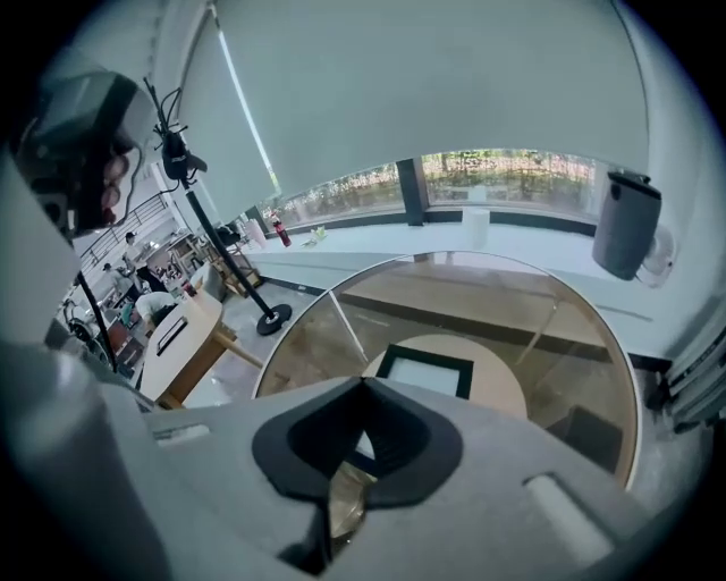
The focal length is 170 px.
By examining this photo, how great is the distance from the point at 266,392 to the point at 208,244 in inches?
73.98

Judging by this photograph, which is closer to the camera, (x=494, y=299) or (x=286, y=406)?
(x=286, y=406)

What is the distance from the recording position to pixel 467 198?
0.71 meters

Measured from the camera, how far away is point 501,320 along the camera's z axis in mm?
380

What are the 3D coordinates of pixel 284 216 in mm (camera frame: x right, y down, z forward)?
(-777, -728, 1519)

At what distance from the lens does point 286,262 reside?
120.8 cm

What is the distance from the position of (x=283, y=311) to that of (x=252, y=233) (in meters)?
0.80

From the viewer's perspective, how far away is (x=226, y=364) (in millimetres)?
1083

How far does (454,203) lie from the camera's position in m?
0.74

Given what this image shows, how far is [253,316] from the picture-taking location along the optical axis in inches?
56.85

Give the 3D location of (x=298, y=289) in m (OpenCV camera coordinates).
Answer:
(-0.566, -0.004, 1.452)

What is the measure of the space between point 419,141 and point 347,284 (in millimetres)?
577

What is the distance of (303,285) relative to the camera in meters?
1.31

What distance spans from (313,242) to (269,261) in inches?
24.17

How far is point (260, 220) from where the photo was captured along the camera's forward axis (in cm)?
168.0

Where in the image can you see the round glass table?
(546, 305)

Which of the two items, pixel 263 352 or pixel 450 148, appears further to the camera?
pixel 263 352

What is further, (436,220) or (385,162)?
(436,220)
